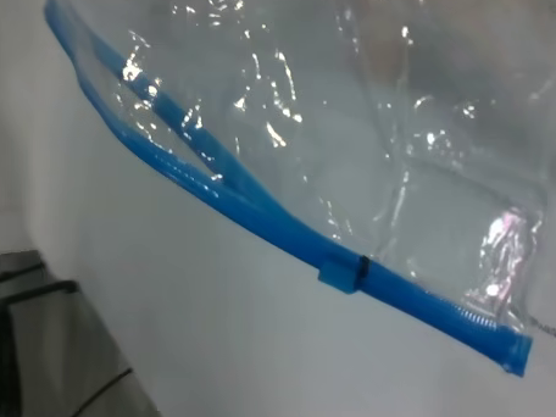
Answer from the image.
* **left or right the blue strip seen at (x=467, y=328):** right
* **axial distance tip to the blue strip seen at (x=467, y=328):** 9.1cm
